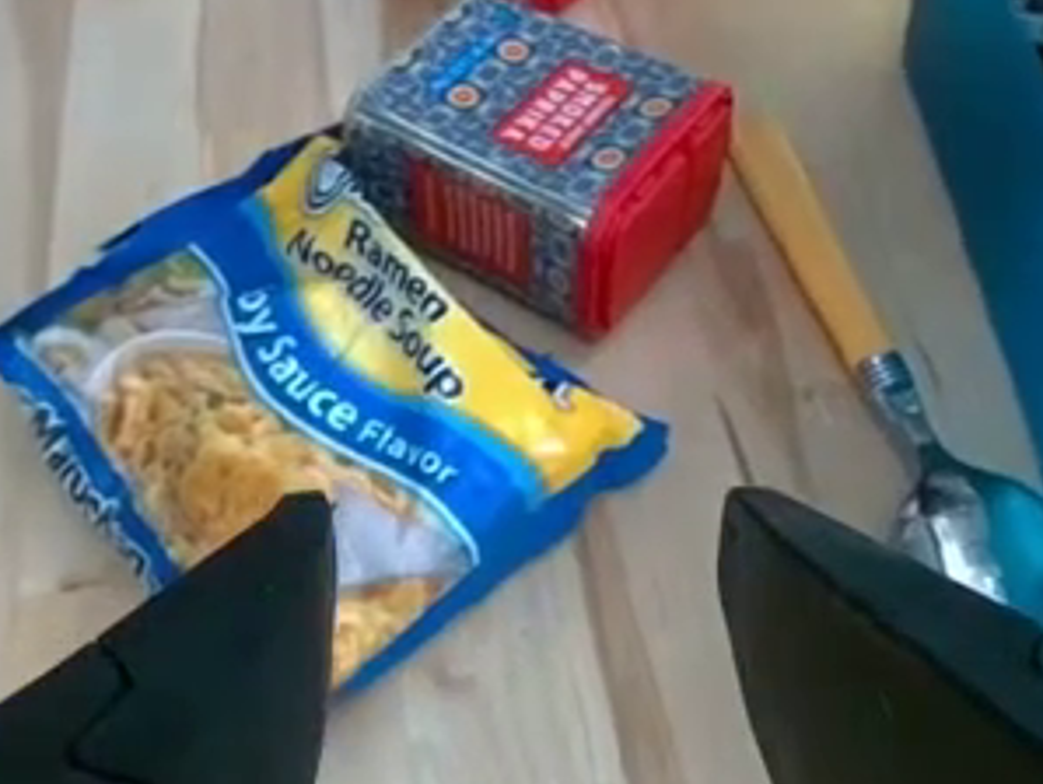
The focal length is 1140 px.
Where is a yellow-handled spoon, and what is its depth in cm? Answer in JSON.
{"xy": [978, 523], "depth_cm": 25.4}
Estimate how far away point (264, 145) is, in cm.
35.5
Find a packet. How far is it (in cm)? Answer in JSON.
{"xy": [253, 365], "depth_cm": 26.5}
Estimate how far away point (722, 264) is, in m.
0.316
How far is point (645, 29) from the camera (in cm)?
37.7
